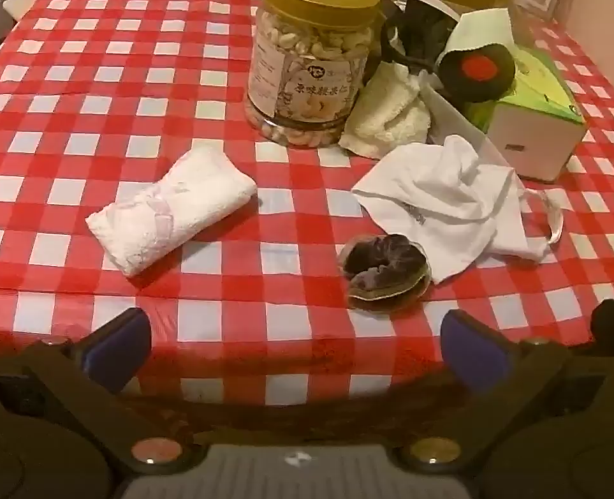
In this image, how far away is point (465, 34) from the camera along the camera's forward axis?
39.3 centimetres

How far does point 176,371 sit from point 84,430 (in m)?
0.225

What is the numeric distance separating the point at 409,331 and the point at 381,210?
104 millimetres

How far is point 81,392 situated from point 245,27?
1.769 feet

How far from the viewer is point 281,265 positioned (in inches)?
13.02

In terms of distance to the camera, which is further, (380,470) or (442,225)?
(442,225)

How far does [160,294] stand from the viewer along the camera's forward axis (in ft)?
0.974

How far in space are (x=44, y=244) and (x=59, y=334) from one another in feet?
0.242

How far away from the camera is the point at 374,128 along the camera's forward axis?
0.389m

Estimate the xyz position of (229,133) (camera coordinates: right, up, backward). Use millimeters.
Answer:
(-69, 101, -406)

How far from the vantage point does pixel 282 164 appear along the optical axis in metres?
0.391

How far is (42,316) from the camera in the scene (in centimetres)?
27.0

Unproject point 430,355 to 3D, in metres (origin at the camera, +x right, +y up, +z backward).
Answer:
(0.082, -0.071, -0.303)

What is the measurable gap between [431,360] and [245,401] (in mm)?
124

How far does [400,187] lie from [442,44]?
0.161 m

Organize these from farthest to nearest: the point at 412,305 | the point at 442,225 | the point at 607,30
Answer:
the point at 607,30, the point at 442,225, the point at 412,305

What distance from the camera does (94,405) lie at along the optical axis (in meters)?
0.070

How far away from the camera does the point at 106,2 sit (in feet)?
1.697

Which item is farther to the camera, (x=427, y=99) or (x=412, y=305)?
(x=427, y=99)

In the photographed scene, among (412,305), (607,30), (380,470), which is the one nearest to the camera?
(380,470)

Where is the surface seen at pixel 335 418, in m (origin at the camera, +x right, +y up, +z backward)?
(0.020, -0.117, -0.313)

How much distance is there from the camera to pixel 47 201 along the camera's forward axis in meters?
0.325
